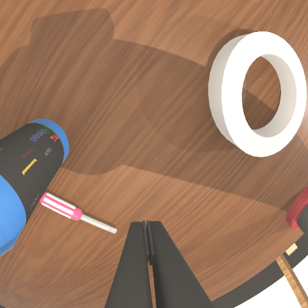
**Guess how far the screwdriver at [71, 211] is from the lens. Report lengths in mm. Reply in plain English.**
The screwdriver at [71, 211] is at a depth of 164 mm.

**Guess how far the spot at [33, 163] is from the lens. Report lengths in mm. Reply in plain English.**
The spot at [33, 163] is at a depth of 87 mm.

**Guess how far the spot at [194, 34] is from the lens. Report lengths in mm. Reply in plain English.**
The spot at [194, 34] is at a depth of 127 mm.

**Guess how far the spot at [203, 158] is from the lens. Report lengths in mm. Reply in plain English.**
The spot at [203, 158] is at a depth of 175 mm.

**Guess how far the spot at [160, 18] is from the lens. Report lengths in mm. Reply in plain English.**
The spot at [160, 18] is at a depth of 117 mm.

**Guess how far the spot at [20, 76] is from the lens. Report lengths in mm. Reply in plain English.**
The spot at [20, 76] is at a depth of 115 mm.

